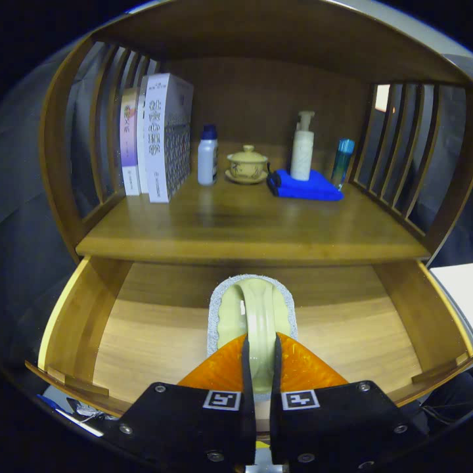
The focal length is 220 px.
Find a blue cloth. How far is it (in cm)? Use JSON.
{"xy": [305, 186], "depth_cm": 39.7}
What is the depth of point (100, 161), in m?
0.234
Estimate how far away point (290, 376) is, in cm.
8.6
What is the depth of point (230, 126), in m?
0.417
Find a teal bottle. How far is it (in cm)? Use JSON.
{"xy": [341, 161], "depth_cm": 41.0}
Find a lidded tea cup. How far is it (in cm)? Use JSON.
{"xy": [247, 164], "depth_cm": 37.8}
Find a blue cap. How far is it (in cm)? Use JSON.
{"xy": [209, 133], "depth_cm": 32.6}
